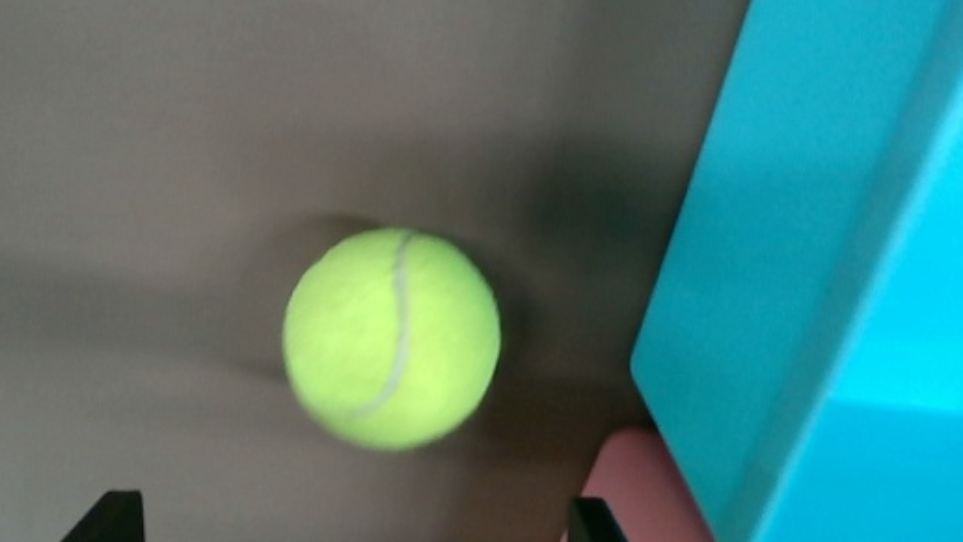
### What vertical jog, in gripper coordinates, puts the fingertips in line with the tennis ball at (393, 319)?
up 3.9 cm

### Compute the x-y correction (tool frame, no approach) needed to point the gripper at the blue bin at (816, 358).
right 9.8 cm / up 3.7 cm

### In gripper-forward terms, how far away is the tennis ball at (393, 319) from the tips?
2.6 cm

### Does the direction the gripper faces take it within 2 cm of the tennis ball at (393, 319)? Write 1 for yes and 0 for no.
0

